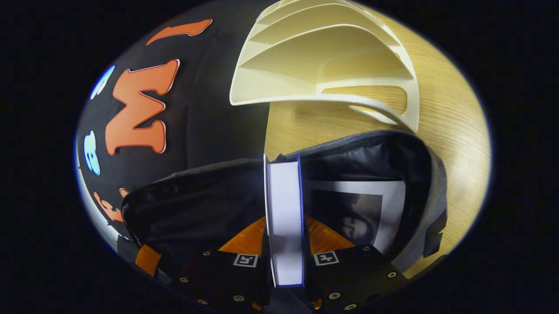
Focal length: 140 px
Query: What is the distance between the camera and the point at 168,133?
(A) 0.173 m
(B) 0.359 m
Result: B
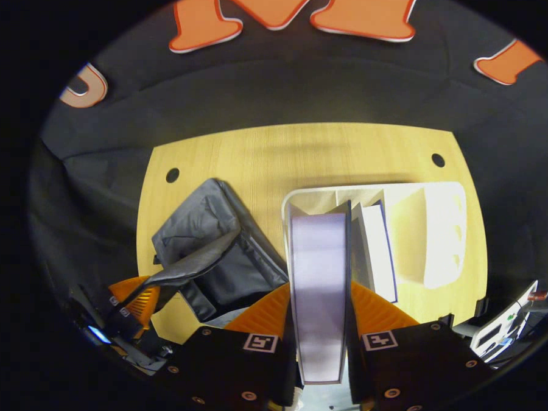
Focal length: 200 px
Query: What is the distance between the camera and the point at 252,336?
(A) 0.116 m
(B) 0.070 m
Result: B
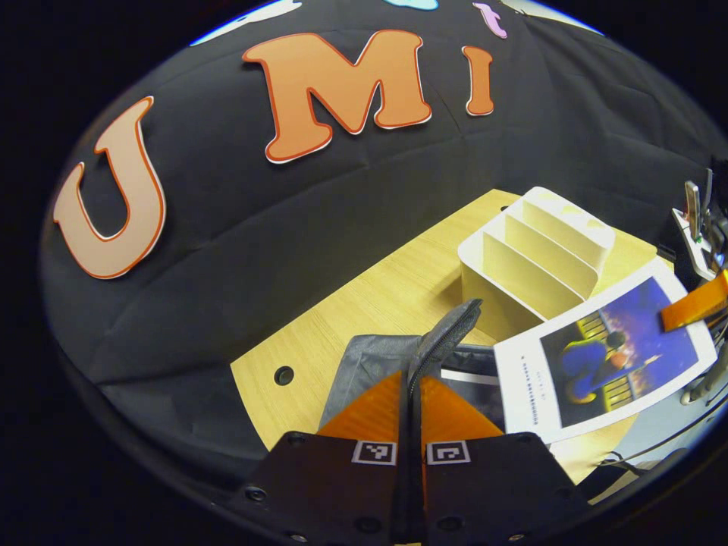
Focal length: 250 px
Query: What is the distance between the camera and the point at 569,151?
(A) 0.739 m
(B) 1.567 m
(C) 1.076 m
Result: A
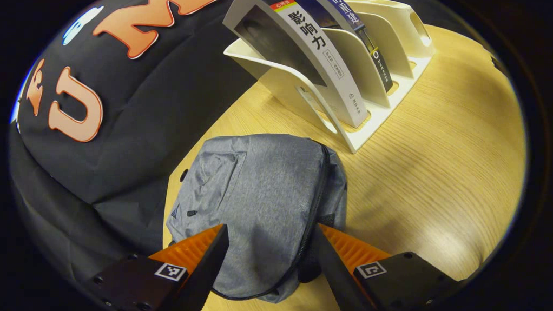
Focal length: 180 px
Query: What is the distance between the camera and the point at 176,246?
(A) 0.091 m
(B) 0.048 m
(C) 0.327 m
(D) 0.172 m
Result: A
